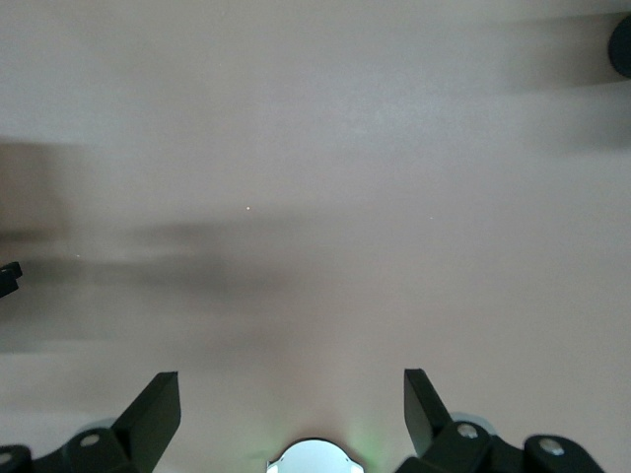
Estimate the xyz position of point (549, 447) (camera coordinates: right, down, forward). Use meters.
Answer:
(0.058, 0.053, 0.095)

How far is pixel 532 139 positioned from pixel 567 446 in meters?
0.616

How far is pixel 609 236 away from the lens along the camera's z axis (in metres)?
0.632

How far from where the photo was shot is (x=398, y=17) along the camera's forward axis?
568mm

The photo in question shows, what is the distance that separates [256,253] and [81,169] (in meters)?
0.323

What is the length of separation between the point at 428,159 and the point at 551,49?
0.241 metres

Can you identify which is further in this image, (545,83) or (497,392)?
(497,392)

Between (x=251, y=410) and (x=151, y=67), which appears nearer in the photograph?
(x=151, y=67)

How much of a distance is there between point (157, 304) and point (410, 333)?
0.457 metres

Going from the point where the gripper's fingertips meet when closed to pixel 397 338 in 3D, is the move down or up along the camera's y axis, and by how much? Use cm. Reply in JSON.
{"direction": "down", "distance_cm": 12.1}

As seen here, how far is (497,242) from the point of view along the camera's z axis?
2.101 feet

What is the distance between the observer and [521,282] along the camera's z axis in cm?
65.4

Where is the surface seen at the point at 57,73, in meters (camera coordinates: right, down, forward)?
(-0.412, -0.261, 0.597)

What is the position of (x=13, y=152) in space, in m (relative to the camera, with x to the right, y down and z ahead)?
(-0.506, -0.143, 0.628)

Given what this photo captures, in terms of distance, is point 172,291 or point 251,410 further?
point 251,410

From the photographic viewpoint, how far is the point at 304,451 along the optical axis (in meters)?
0.714

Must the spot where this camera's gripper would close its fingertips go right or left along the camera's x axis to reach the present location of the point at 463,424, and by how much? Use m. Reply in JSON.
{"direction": "right", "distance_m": 0.053}

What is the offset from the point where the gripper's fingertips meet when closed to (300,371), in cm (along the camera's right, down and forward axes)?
(-2.2, 18.9, 54.2)

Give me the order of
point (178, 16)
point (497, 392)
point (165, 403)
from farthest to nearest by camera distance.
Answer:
point (497, 392)
point (178, 16)
point (165, 403)

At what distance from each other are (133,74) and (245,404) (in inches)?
24.01

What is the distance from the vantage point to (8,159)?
630mm

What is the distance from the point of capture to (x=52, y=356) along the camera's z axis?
714mm

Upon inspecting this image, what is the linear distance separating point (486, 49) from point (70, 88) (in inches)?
25.70

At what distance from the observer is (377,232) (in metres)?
0.642

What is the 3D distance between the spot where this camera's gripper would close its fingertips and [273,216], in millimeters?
492

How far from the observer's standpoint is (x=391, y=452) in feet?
2.431

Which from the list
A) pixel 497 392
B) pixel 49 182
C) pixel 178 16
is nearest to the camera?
pixel 178 16
